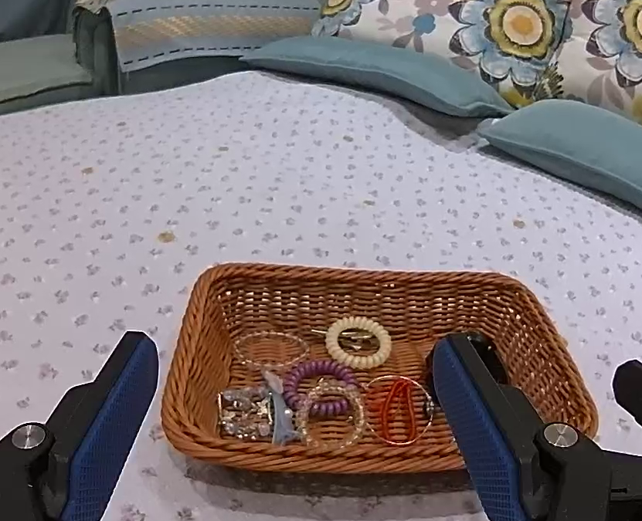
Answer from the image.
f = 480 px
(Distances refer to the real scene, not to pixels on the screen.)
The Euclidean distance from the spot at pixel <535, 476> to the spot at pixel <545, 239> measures sixty-one centimetres.
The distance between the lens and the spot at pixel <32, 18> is one hundred sixty-eight centimetres.
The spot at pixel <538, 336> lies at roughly thirty-seven centimetres from the camera.
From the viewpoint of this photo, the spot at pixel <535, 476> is eight centimetres away.
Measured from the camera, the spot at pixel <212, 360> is thirty-four centimetres away.
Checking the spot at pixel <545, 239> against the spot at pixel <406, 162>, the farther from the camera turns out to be the spot at pixel <406, 162>.
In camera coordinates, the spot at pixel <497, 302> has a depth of forty-one centimetres.
